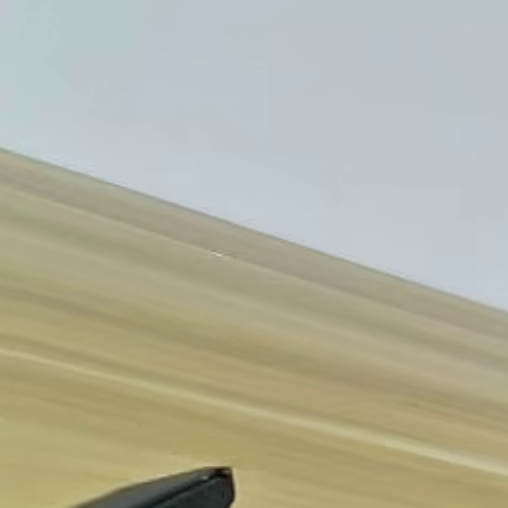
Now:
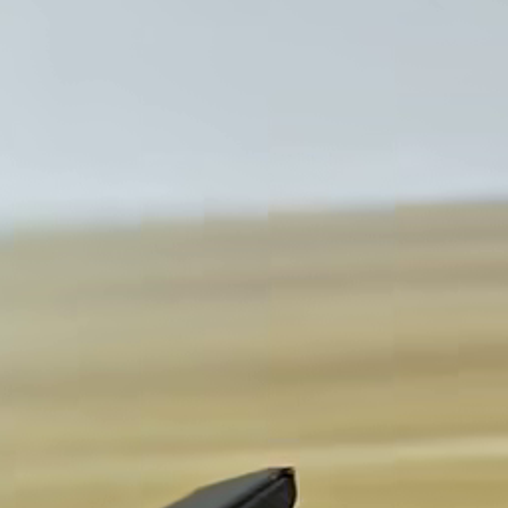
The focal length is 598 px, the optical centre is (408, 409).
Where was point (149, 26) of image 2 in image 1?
out of view
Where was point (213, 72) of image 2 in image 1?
[186, 52]
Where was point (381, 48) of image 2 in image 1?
[340, 97]
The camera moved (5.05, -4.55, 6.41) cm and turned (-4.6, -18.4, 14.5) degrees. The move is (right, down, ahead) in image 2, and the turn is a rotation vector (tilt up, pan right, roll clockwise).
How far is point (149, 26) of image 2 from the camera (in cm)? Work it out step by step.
In image 1: out of view, so can't triangulate
Estimated depth ≈ 42.1 cm
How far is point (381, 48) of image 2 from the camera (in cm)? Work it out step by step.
In image 1: (340, 97)
Lens distortion: small
With the camera's turn undone = (340, 97) rotated by (4.6, 18.4, -14.5) degrees = (447, 39)
Shift in x = 447 − 381 = 66 px
Pixels from centre = 447 − 408 = 39 px
Depth = (focal length × move right − pixels from centre × move ahead) / shift = (598 × 5.05 − 39 × 6.41) / 66 = (3019.9 − 249.99) / 66 = 2769.91 / 66 = 42.0 cm
